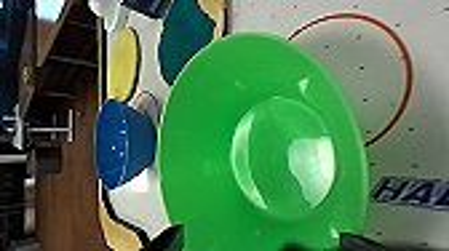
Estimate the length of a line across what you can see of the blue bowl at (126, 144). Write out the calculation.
Actual span: about 11.2 cm
Opposite edges: (126, 108), (126, 180)
Span in pixels = 180 - 108 = 72 px
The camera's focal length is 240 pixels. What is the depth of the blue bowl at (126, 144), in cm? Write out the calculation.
Distance = focal length * actual span / span in pixels = 240 * 11.2 / 72 = 37.3 cm
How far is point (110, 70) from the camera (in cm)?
57.7
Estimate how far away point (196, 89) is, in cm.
22.0
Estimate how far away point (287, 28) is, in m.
0.234
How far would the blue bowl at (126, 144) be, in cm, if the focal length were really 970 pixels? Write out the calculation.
Distance = focal length * actual span / span in pixels = 970 * 11.2 / 72 = 150.9 cm
